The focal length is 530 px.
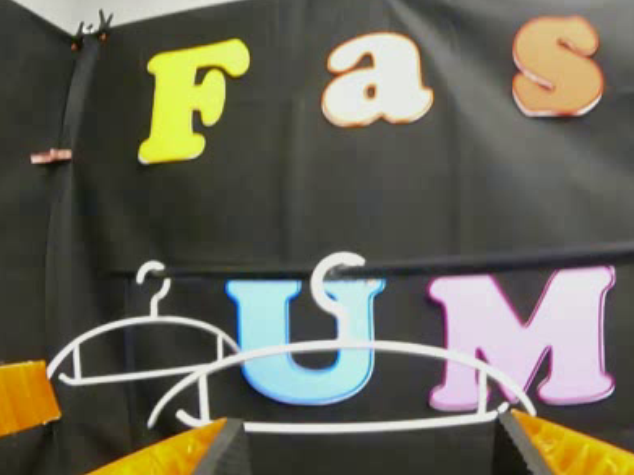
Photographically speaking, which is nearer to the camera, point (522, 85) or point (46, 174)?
point (522, 85)

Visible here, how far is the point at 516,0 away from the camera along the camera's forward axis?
104.2 centimetres

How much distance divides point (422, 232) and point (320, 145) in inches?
12.29

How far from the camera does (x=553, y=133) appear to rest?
3.204 feet

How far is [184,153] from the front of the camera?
47.00 inches

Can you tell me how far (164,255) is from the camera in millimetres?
1170

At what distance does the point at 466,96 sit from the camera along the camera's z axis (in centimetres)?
104.3

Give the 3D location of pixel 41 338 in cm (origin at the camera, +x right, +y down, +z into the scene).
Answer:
(-68.9, 29.7, 114.7)

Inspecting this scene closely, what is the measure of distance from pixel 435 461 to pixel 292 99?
94.7 centimetres

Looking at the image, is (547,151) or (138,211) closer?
(547,151)

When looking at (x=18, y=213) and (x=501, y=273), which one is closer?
(x=501, y=273)

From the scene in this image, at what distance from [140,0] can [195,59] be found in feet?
3.11

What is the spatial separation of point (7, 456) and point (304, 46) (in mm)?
1339

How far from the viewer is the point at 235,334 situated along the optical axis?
1.09 meters

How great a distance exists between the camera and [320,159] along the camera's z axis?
1.11 m

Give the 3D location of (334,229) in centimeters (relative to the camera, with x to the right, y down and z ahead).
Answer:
(3.7, -1.8, 107.5)

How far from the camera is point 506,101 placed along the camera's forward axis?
1016 mm
